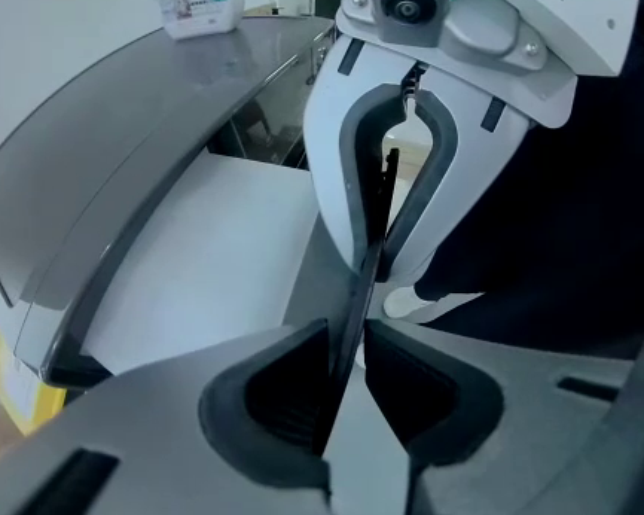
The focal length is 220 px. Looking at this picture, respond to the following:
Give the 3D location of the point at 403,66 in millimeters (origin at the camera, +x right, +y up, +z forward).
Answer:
(39, 92, 80)

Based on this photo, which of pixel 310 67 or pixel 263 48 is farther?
pixel 310 67

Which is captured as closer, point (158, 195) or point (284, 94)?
point (158, 195)

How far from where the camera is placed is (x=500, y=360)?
0.044 m

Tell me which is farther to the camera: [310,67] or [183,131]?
[310,67]

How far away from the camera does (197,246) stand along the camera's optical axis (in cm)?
14.0

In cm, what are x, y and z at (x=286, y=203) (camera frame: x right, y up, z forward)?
(-2.6, 3.9, 15.8)

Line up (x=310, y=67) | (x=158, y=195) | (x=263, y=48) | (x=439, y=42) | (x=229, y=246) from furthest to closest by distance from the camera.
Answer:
(x=310, y=67) > (x=263, y=48) > (x=229, y=246) > (x=158, y=195) > (x=439, y=42)

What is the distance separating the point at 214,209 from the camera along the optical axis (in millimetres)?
151

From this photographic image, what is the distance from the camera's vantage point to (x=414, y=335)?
0.072m

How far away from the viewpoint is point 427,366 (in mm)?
54

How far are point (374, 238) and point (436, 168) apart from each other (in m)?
0.049

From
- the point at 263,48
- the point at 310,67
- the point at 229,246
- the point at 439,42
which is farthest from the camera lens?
the point at 310,67

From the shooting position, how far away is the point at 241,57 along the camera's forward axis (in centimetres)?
18.7

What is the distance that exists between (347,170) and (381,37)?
73 mm

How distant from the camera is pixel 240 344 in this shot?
64 millimetres

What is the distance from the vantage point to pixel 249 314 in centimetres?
12.9

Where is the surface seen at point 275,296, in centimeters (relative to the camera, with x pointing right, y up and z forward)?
(-2.7, -2.3, 13.2)

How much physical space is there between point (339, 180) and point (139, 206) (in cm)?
11.3

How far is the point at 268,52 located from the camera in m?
0.191

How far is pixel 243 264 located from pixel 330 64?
12.7cm

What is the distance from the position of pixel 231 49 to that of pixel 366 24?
0.239m

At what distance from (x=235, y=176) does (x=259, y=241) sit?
0.062 meters
